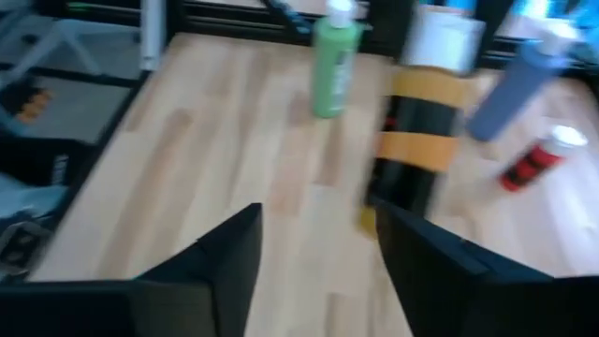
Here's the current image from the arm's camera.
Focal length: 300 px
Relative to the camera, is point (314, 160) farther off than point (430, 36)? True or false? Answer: true
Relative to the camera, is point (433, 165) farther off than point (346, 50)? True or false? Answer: false
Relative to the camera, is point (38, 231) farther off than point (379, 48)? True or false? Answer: false
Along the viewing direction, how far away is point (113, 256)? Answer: About 34 centimeters from the camera.
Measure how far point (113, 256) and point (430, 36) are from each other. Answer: It's about 37 centimeters.
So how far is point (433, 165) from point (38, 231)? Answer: roughly 40 centimeters
